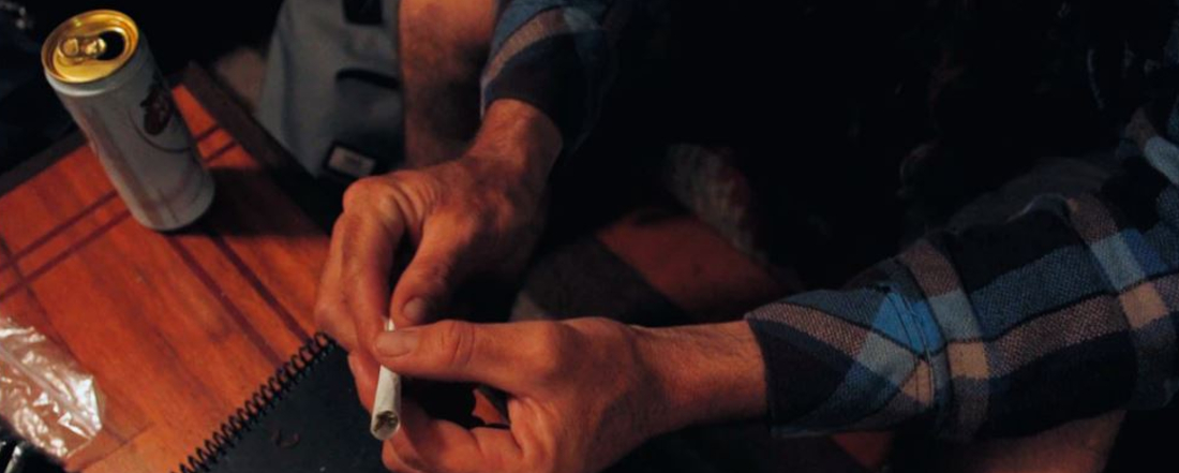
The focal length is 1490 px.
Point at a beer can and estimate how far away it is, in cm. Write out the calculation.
Position in the image: (129, 118)
Edges: (72, 19), (188, 222)
Span in pixels = sqrt((188 - 72)^2 + (222 - 19)^2) = 234 px
True span: about 15.5 cm
Distance from the camera = focal length * true span / span in pixels = 1490 * 15.5 / 234 = 98.7 cm
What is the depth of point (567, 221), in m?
1.48
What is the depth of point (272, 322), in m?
1.04
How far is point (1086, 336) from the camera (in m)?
0.92
